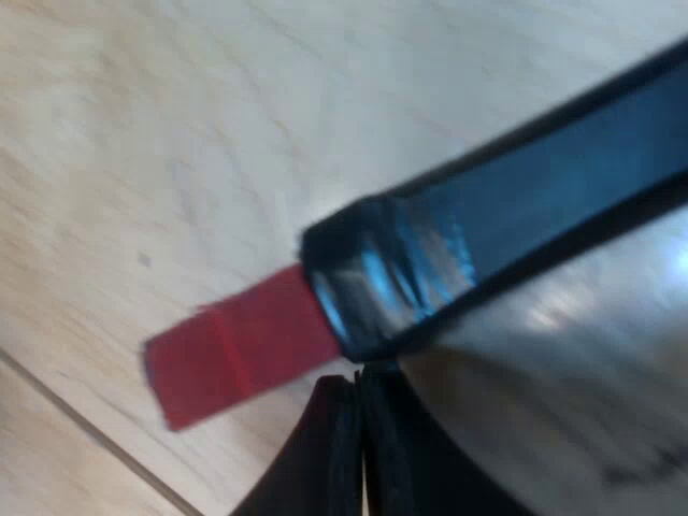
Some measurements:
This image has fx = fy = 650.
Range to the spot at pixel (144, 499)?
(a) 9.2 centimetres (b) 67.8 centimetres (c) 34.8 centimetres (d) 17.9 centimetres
d
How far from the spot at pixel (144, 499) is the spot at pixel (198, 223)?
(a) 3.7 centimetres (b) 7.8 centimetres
b
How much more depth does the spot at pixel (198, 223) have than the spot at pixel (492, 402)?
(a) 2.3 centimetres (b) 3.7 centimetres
b
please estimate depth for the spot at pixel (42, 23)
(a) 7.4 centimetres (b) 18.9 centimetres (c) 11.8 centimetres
b
